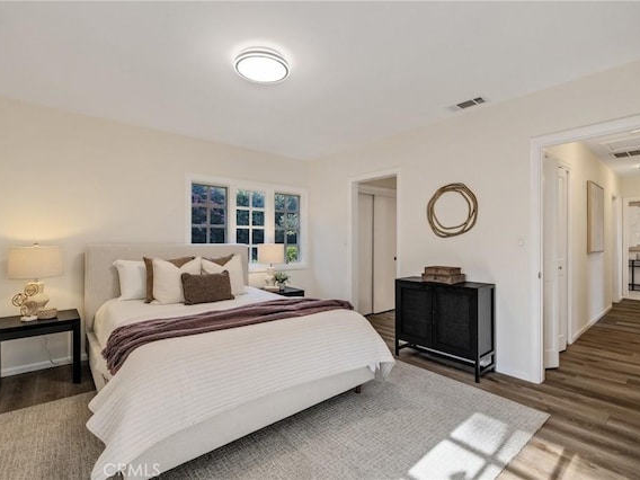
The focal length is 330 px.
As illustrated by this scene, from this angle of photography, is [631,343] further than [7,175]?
Yes

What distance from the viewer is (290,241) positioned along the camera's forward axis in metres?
5.29

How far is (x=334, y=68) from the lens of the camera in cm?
252

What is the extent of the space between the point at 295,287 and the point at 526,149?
3.50 metres

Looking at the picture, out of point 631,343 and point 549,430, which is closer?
point 549,430

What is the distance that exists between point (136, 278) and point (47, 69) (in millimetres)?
1866

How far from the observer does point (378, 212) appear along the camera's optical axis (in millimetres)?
5656

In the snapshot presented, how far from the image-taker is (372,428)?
2184 mm

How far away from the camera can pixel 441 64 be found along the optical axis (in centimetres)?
248

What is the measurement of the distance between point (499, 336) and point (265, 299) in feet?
7.54

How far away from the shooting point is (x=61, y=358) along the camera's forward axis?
130 inches

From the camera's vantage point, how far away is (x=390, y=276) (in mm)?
5840

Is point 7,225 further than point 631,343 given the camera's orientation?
No

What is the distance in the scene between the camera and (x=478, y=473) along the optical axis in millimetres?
1783

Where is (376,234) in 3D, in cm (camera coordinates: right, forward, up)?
(97, 562, 9)

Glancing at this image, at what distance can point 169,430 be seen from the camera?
156cm

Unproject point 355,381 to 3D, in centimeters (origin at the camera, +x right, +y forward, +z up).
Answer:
(27, 255, -109)

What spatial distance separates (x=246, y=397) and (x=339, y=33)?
7.46 ft

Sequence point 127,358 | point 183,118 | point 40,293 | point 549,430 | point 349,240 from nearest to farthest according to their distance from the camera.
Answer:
point 127,358
point 549,430
point 40,293
point 183,118
point 349,240

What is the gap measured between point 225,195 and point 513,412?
12.9ft

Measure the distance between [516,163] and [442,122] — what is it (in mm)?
952

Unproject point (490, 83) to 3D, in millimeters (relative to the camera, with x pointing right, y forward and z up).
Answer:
(1445, 2791, 1321)

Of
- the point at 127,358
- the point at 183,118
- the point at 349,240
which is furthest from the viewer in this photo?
the point at 349,240
